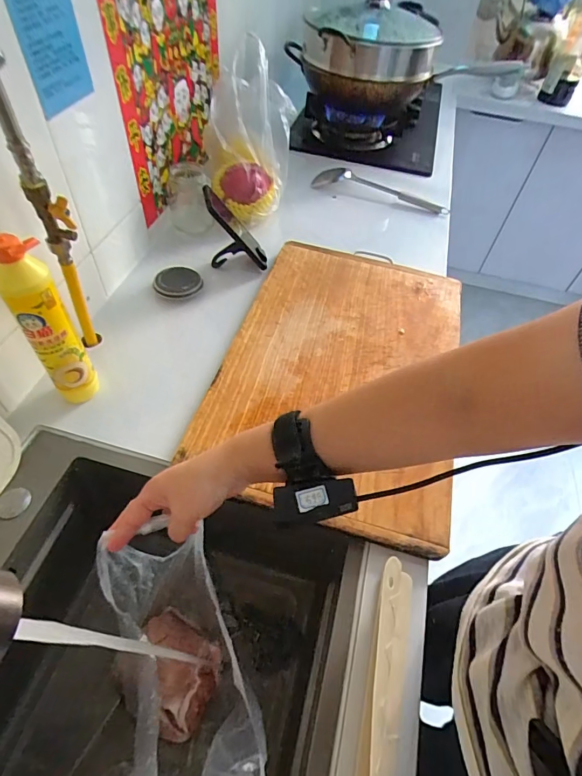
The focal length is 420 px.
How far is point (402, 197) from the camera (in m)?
0.97
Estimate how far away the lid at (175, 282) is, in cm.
72.8
